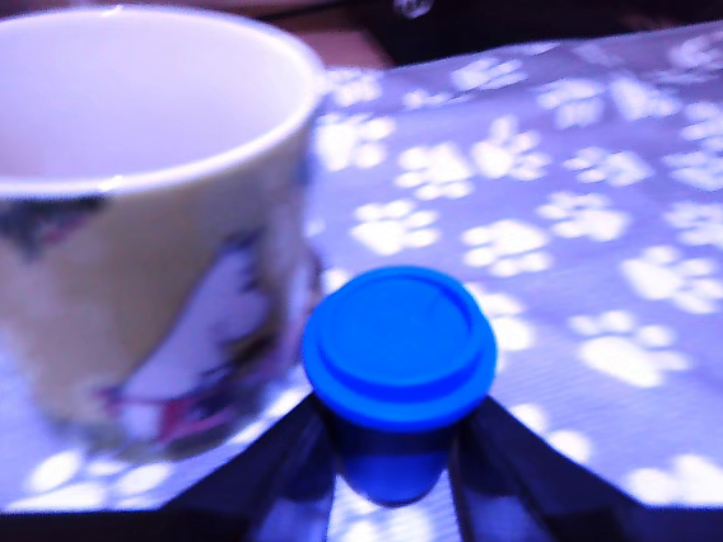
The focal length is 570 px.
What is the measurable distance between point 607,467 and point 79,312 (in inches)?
4.80

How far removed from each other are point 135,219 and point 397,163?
0.539ft

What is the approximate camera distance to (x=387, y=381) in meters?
0.093

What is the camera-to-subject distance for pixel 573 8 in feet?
1.351

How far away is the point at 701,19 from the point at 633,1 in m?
0.056

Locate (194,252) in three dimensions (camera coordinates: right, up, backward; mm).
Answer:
(-29, 3, -99)

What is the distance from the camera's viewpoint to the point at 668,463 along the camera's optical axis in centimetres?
14.0

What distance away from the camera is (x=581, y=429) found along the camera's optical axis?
14.7 cm

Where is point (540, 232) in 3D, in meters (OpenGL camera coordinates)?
(0.067, 0.015, -0.214)

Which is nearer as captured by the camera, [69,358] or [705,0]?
[69,358]

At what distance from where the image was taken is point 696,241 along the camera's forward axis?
8.37 inches

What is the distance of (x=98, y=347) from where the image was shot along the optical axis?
107 mm

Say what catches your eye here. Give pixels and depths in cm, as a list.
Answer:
- blue coffee capsule [399, 354]: 9.9 cm
- paw-print table [620, 214]: 22.5 cm
- coffee cup [124, 214]: 8.8 cm

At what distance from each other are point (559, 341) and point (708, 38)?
281 millimetres

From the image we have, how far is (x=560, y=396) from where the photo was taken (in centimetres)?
15.5

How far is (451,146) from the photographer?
0.814ft

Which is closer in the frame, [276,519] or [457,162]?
[276,519]

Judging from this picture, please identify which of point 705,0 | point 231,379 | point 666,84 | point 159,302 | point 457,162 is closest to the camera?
point 159,302
